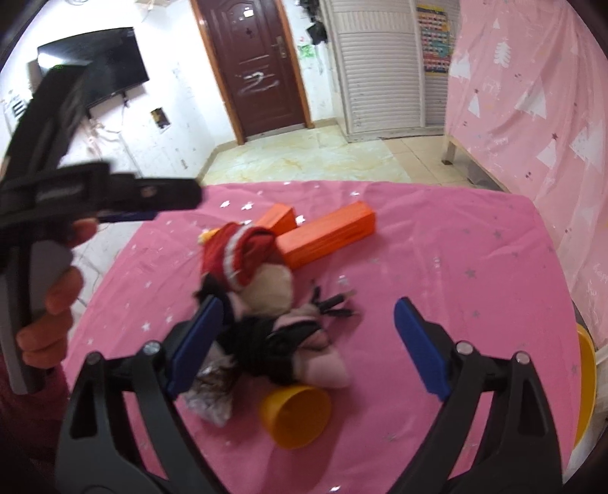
the spot at (503, 234) farther than the yellow cup at (296, 414) by: 3 in.
the spot at (489, 215) z distance from camera: 8 in.
camera-to-spot at (294, 337) distance: 5 in.
depth to the spot at (486, 255): 7 in.
distance from camera to the spot at (407, 211): 9 in.
camera range to the spot at (279, 156): 82 in.
the spot at (277, 41) observed depth: 69 in.
Euclidean distance the spot at (503, 234) to the yellow cup at (296, 414): 10 in.
